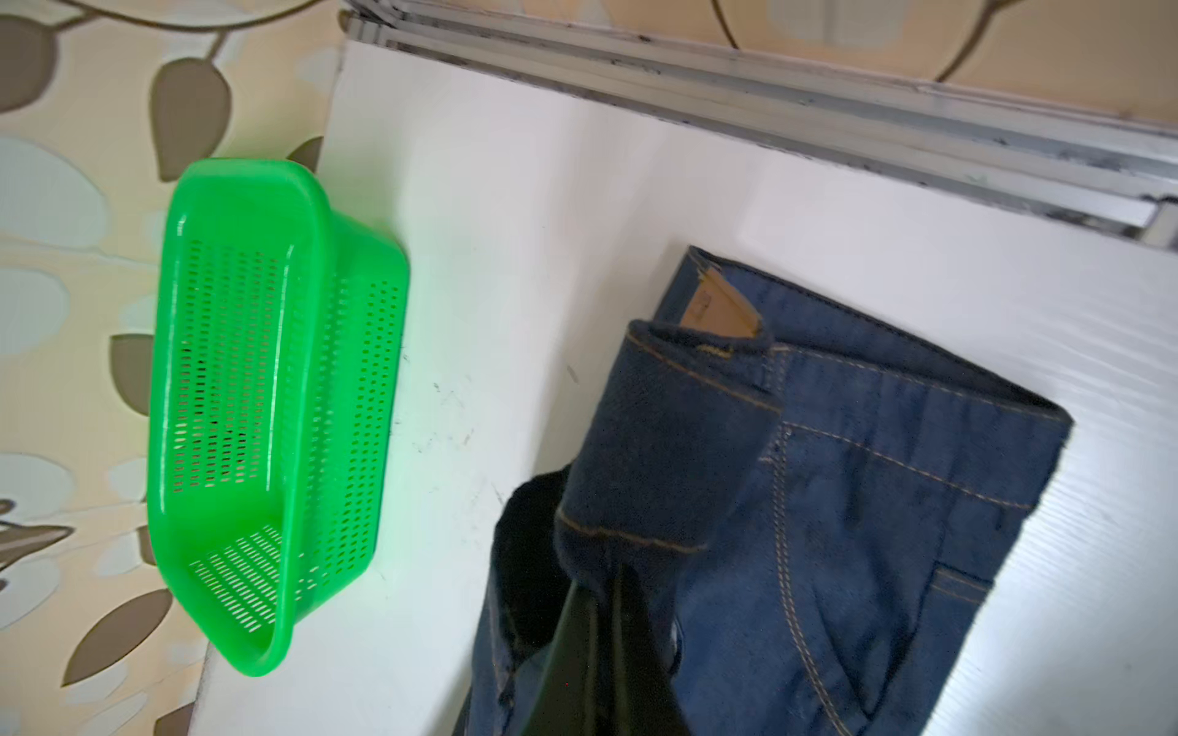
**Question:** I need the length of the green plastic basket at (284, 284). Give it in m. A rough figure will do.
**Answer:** Probably 0.37 m.

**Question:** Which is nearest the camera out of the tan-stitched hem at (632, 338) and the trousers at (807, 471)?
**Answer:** I'd say the tan-stitched hem.

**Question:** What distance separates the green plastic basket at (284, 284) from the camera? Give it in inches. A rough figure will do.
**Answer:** Approximately 18 in.

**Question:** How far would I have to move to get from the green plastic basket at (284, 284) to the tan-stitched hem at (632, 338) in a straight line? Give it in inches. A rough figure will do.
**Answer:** ~20 in

